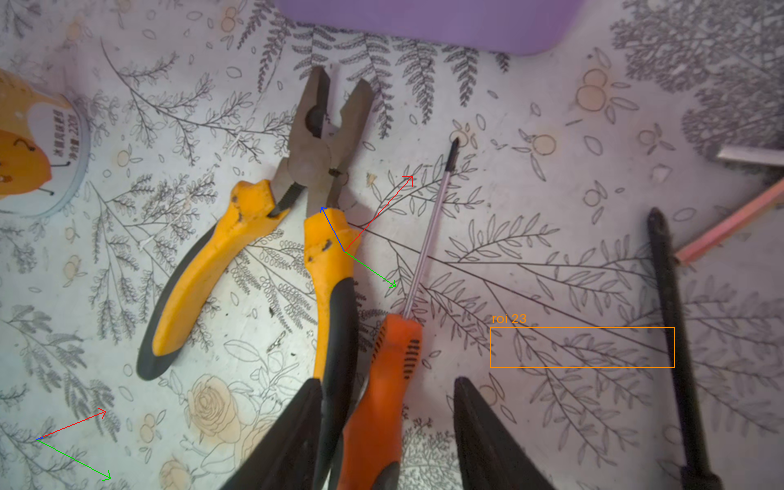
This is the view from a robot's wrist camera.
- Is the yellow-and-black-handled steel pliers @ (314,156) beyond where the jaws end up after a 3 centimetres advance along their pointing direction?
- yes
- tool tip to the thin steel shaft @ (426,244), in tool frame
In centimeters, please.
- Shift 1.9 centimetres to the right, 3.2 centimetres up and 4.4 centimetres forward.
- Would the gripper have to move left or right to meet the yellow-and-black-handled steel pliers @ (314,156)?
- Pretty sure it's left.
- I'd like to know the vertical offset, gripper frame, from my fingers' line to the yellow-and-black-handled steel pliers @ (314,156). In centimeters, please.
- Estimate: 6.4 centimetres up.
